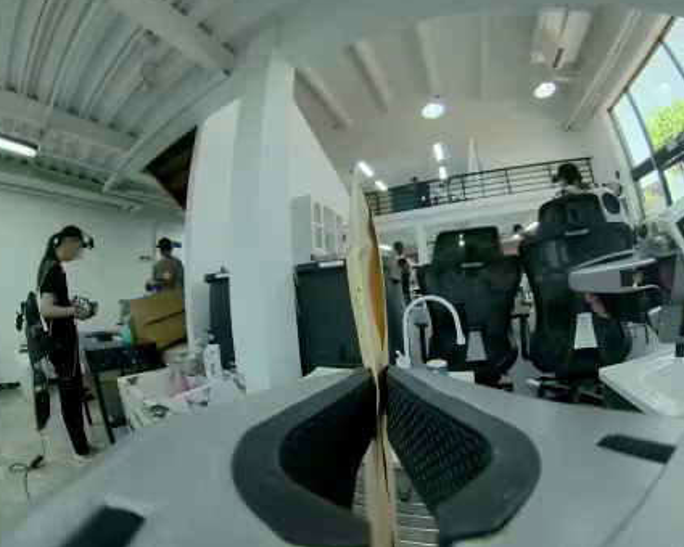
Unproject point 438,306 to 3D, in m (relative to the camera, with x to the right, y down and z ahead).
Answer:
(0.487, 0.175, 1.179)

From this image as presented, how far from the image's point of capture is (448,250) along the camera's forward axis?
108.4cm

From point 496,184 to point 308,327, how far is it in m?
6.43

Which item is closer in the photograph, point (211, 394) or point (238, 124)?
point (211, 394)

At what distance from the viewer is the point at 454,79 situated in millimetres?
4794

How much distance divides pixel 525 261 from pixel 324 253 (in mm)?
2164

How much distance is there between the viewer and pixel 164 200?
338.4 centimetres

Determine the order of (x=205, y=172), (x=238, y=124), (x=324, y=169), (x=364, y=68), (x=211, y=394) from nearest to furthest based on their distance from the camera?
(x=211, y=394)
(x=238, y=124)
(x=205, y=172)
(x=324, y=169)
(x=364, y=68)

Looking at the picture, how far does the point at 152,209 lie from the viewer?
3569mm

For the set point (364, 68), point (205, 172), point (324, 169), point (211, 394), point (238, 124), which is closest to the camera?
point (211, 394)

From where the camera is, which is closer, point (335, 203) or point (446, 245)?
point (446, 245)

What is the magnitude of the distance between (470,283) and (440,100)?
19.095 feet

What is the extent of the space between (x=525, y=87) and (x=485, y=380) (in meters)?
7.54

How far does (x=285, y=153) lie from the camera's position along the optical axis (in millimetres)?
1250

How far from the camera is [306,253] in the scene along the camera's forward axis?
2.58 metres

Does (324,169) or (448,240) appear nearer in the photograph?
(448,240)

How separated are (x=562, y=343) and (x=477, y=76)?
697.7 cm

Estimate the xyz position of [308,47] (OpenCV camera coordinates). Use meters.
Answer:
(-0.250, -1.400, 1.155)

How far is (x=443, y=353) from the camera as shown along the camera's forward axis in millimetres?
1230

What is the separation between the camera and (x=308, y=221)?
2588 mm

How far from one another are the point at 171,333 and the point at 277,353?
135.5 centimetres

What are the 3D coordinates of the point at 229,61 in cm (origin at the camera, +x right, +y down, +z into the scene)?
(-85.2, -147.6, 130.3)

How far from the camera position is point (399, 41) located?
12.994 ft
